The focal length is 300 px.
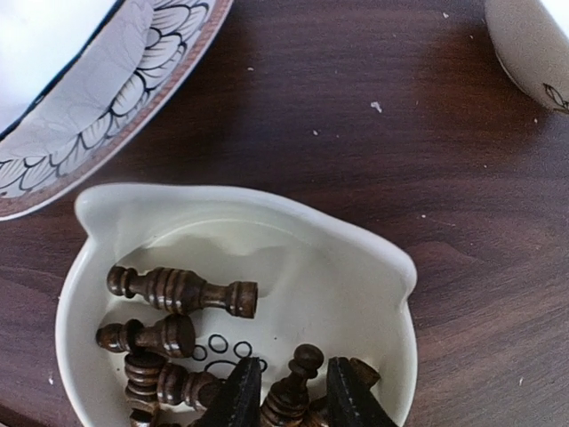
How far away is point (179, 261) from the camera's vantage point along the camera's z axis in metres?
0.112

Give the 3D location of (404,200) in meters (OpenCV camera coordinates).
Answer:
(0.051, -0.005, 0.126)

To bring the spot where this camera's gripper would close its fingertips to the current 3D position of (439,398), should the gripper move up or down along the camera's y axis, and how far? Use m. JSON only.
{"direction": "down", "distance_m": 0.040}

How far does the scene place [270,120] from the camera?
0.420 feet

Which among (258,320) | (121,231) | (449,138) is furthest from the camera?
(449,138)

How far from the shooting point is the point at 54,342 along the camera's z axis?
116 mm

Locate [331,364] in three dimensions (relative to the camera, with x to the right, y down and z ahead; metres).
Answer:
(0.014, 0.049, 0.088)

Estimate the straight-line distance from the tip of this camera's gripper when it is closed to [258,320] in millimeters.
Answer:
26

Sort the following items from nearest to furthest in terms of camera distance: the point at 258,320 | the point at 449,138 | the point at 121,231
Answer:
the point at 121,231 < the point at 258,320 < the point at 449,138

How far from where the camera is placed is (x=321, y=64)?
0.131m

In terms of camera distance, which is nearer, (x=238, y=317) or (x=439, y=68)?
(x=238, y=317)

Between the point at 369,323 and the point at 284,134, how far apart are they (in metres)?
0.084

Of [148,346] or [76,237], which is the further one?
[76,237]

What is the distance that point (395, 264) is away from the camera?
0.062 metres

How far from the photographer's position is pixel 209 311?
0.109 meters

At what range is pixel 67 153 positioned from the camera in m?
0.110

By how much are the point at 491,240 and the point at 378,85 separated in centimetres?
9.4

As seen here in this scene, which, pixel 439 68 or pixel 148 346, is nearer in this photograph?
pixel 148 346

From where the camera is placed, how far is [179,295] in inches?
3.83

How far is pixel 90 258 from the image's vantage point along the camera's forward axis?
0.083m

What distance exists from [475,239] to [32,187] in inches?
7.97

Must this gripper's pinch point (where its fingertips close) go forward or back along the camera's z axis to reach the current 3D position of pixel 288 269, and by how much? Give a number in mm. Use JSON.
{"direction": "forward", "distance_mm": 21}

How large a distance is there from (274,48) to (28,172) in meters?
0.134

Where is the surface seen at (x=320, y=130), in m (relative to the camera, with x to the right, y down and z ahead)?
(0.014, -0.035, 0.128)

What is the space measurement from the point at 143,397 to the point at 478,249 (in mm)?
161

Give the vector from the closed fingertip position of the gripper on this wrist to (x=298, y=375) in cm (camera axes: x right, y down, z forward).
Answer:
(0.2, 0.3, 0.3)

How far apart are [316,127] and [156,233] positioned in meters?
0.080
